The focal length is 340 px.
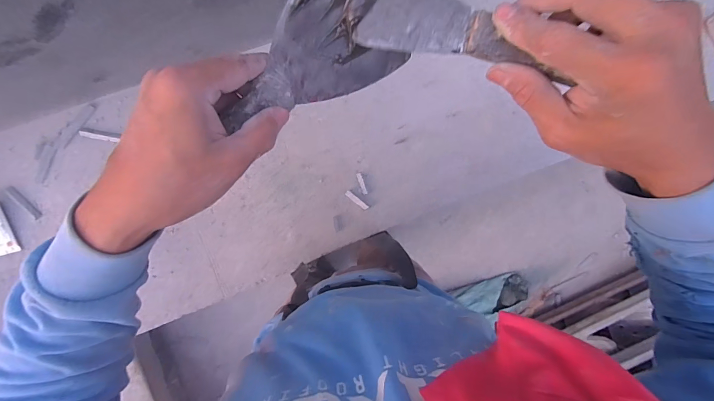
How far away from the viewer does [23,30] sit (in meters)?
0.412

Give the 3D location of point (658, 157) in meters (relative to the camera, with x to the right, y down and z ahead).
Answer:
(0.171, -0.024, 0.194)

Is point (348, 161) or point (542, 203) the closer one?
point (348, 161)

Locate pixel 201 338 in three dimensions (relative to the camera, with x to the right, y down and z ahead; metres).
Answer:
(-0.622, 0.554, 1.369)

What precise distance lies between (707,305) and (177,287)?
70.9cm

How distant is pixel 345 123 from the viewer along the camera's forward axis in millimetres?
671

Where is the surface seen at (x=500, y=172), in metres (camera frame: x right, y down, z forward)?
(0.296, -0.057, 0.704)

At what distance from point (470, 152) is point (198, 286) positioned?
1.938 ft

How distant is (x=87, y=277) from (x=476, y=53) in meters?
0.269

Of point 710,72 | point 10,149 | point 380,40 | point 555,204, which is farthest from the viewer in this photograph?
point 555,204

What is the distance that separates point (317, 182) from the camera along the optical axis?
0.662 metres

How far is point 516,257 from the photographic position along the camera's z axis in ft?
5.111

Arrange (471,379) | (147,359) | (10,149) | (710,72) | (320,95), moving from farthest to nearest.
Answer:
(147,359) > (710,72) > (10,149) > (320,95) > (471,379)

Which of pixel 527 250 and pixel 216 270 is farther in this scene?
pixel 527 250

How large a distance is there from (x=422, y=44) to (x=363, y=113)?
0.456 m

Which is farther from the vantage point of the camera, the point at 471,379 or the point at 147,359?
the point at 147,359

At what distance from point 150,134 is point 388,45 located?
6.05 inches

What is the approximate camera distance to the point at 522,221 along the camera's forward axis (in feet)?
4.885

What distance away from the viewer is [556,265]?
1.532m

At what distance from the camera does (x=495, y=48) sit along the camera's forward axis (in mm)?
212

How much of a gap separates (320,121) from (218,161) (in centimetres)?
48.3

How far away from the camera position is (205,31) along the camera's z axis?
546 millimetres

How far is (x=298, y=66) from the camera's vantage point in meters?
0.237
